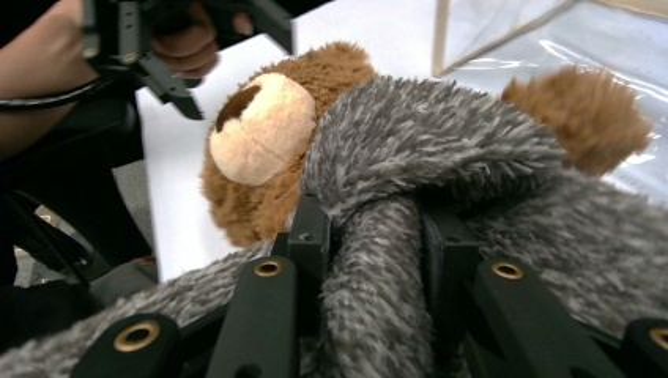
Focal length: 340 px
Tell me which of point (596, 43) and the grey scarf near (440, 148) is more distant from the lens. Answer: point (596, 43)
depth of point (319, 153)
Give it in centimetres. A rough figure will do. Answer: 10 centimetres
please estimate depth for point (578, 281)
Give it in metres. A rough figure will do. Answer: 0.08 metres
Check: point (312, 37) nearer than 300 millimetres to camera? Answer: no
